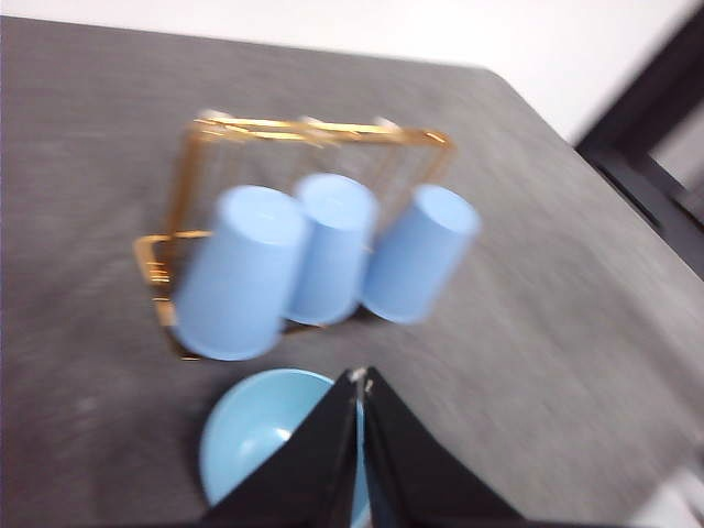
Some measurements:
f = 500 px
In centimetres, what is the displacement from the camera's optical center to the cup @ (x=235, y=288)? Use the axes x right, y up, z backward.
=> (-8.1, -1.6, -32.5)
